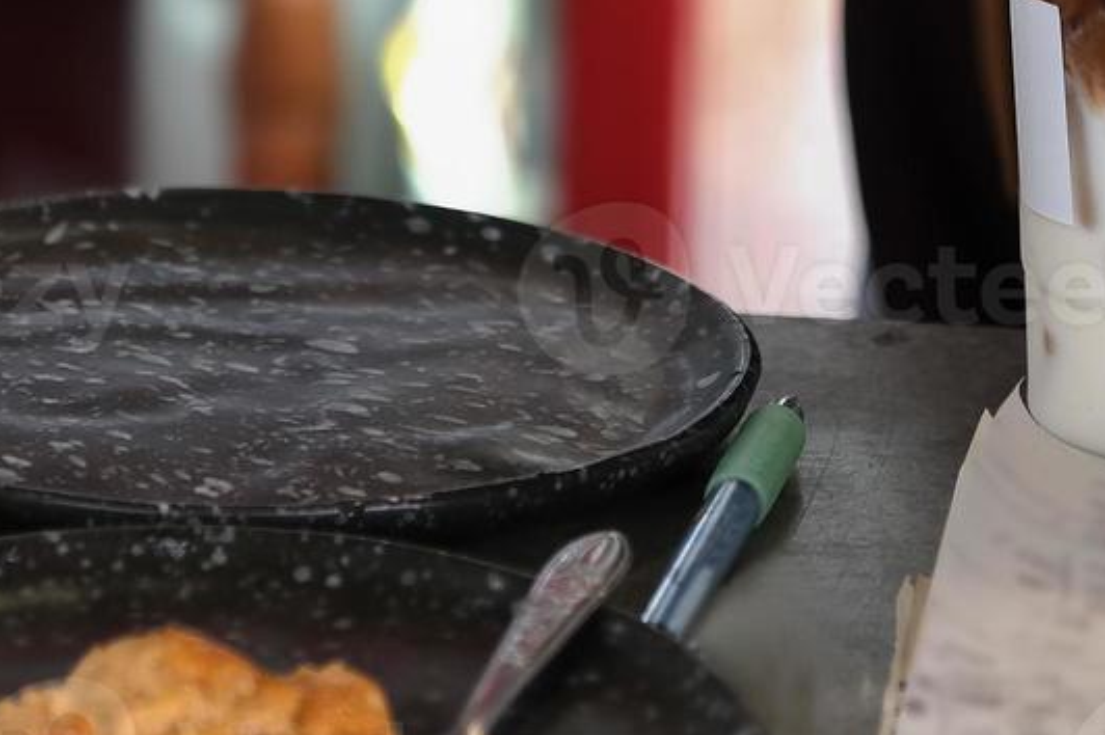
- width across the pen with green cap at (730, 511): 1.0 centimetres
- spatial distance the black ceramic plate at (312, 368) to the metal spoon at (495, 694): 15.6 centimetres
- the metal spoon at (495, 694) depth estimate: 76.6 centimetres
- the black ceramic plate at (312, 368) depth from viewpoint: 91.4 centimetres
